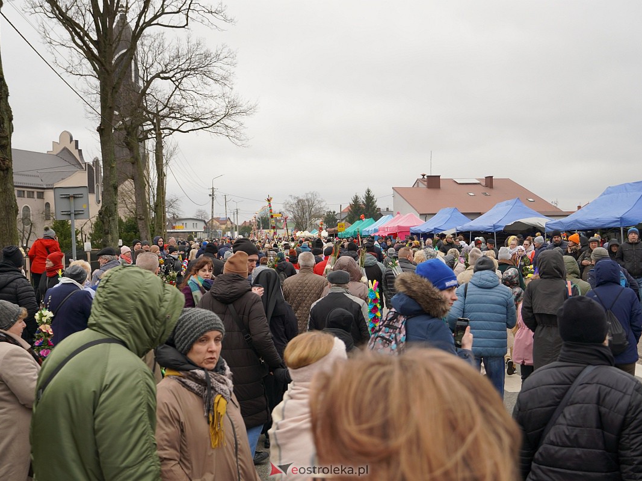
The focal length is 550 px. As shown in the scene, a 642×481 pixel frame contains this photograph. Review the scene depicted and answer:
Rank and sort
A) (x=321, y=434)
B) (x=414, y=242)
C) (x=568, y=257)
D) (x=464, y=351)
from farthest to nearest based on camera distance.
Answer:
(x=414, y=242) > (x=568, y=257) > (x=464, y=351) > (x=321, y=434)

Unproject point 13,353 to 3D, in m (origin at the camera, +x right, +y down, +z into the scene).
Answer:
(-2.19, 0.81, 3.93)

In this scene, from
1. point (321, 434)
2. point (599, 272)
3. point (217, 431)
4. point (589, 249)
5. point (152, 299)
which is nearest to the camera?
point (321, 434)

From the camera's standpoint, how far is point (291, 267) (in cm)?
1057

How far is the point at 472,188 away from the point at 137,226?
41697 millimetres

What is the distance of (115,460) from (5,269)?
6023mm

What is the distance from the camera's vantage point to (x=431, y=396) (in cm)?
99

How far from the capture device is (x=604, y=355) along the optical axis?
2.87 meters

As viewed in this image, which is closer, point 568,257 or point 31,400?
point 31,400

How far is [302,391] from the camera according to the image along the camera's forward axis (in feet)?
8.92

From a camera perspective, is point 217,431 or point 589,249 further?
point 589,249

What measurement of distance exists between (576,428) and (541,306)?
313 centimetres

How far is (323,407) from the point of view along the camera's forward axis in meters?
1.03

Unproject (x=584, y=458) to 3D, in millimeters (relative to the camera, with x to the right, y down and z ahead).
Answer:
(1303, 1079, 2741)

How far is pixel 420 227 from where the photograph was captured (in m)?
30.0

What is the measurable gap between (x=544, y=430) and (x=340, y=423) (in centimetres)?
230

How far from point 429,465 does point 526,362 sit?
20.3 ft

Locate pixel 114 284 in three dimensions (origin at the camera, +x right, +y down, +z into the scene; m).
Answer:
(-0.92, 0.19, 2.46)

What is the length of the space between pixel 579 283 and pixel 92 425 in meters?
6.59

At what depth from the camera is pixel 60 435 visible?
7.44 ft

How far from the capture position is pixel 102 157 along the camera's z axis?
18.9m

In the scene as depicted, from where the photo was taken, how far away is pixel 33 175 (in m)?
75.2
